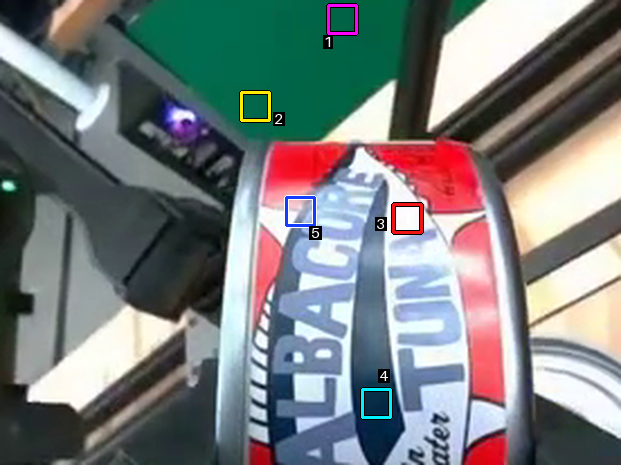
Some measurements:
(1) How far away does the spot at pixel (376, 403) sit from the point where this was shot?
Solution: I'd say 7.7 centimeters.
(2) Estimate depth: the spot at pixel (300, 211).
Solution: Around 8.9 centimeters.
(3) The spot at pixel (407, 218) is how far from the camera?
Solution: The depth is 8.8 centimeters.
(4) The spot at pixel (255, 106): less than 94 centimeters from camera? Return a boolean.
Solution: false
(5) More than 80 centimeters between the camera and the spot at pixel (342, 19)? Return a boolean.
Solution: true
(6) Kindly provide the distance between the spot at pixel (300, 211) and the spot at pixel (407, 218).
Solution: 1.3 centimeters or so.
